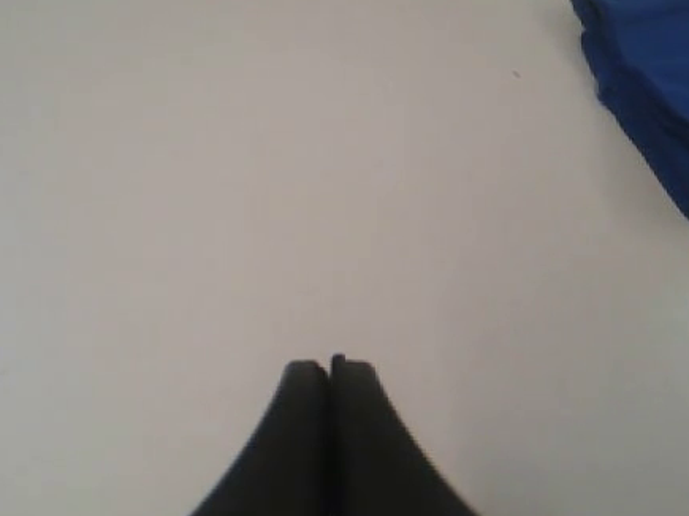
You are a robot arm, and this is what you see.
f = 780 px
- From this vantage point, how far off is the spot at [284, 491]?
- 82mm.
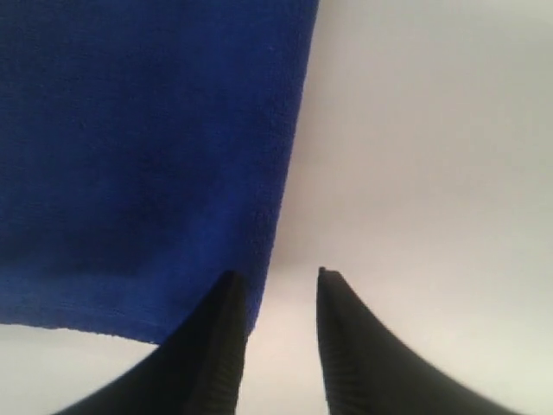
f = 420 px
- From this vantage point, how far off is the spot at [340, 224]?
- 146mm.
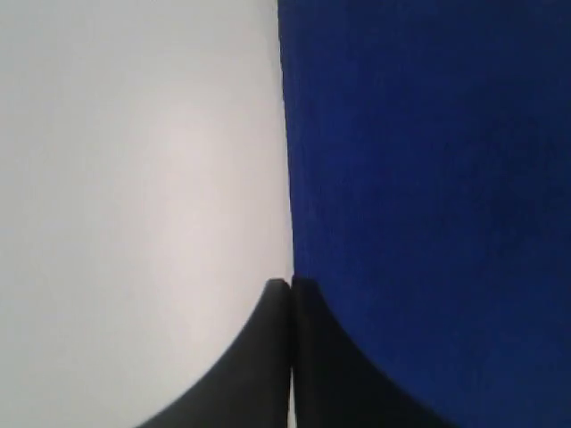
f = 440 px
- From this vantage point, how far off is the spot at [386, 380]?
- 72mm.
